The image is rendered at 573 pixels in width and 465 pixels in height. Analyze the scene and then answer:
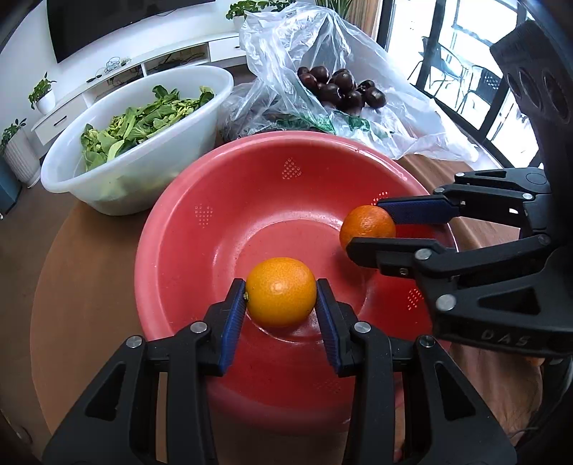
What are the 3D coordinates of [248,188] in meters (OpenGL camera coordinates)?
(-0.024, 0.032, -0.168)

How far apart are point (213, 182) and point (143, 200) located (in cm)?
7.8

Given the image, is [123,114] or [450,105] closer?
[123,114]

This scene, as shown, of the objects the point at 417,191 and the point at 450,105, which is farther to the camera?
the point at 450,105

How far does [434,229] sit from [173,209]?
0.169 m

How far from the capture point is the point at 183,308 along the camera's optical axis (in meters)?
0.107

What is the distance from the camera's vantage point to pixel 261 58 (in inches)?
6.36

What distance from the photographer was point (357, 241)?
115 millimetres

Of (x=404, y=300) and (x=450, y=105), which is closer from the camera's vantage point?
(x=404, y=300)

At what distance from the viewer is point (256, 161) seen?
161 mm

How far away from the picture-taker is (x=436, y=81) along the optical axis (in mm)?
1419

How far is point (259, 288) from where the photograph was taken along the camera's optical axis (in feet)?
0.333

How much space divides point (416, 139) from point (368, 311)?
193 millimetres

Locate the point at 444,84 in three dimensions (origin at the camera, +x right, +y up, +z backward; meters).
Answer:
(1.621, 1.434, -1.362)

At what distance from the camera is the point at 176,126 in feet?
0.406

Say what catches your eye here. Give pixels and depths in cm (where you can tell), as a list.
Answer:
- red bowl [229, 215]: 16.4 cm
- tabletop [82, 286]

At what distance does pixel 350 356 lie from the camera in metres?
0.066

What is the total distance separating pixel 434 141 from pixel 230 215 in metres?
0.222
